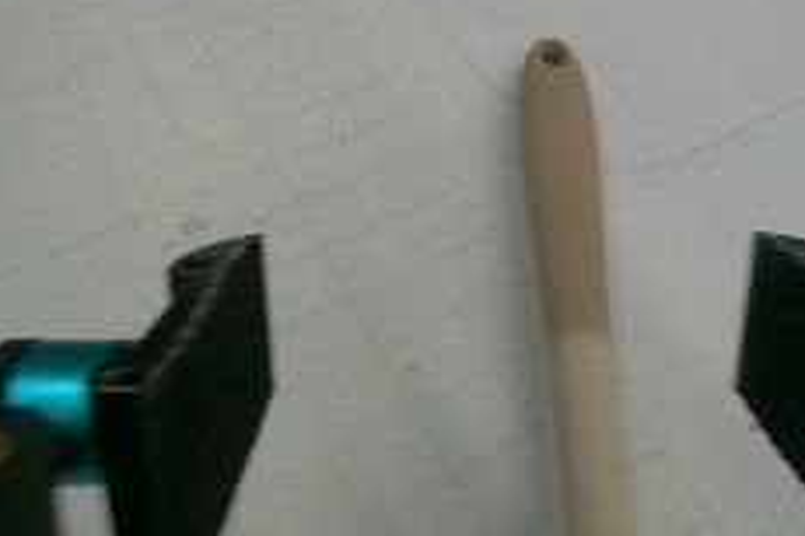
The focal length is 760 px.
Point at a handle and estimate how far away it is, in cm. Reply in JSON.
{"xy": [565, 173], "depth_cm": 22.3}
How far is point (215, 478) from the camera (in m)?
0.08
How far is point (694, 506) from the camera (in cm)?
17.6
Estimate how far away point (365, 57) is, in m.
0.28
